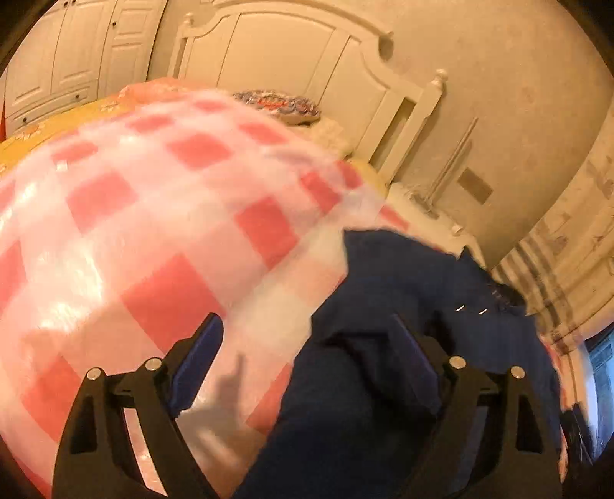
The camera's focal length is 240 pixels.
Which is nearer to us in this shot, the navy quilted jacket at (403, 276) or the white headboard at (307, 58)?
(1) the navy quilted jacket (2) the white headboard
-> 1
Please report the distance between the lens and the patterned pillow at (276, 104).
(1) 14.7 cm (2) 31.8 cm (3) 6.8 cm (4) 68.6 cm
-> 4
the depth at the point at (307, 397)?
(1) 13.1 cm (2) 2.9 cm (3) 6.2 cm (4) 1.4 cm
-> 1
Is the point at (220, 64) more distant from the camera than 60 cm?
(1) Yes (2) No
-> 1
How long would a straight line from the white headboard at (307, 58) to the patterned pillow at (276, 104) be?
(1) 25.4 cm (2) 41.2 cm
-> 2
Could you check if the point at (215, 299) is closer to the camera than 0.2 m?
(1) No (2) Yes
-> 2
